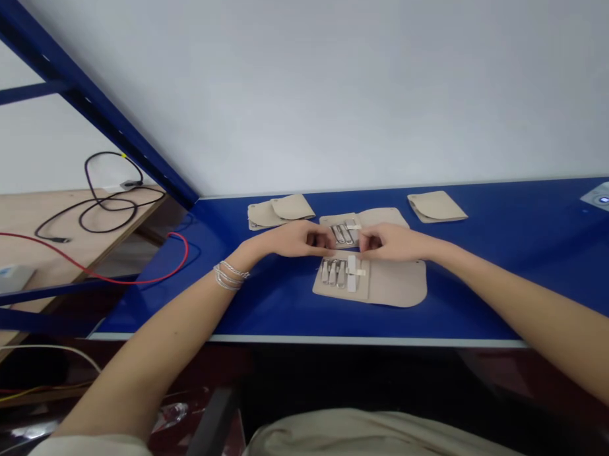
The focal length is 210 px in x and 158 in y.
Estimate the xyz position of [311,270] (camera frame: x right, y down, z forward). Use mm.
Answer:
(12, 92, 335)

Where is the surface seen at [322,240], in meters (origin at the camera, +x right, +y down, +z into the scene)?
(0.031, 0.029, 0.356)

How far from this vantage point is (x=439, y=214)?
372 millimetres

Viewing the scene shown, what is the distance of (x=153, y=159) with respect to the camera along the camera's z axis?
17.25 inches

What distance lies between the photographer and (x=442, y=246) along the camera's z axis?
249 millimetres

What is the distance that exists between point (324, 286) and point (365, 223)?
0.568ft

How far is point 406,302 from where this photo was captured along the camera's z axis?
0.888ft

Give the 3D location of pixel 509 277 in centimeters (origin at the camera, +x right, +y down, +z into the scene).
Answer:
(22.4, 7.3, 21.2)

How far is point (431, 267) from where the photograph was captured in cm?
29.9

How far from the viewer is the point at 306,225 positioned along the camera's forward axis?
0.320 m

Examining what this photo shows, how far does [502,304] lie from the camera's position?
0.707 feet

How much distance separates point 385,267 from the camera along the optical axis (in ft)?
1.022

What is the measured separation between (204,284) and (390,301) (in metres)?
0.248

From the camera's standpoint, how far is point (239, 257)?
289 millimetres

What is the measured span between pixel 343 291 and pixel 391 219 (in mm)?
205

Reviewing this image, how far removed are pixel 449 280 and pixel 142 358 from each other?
39.0 centimetres
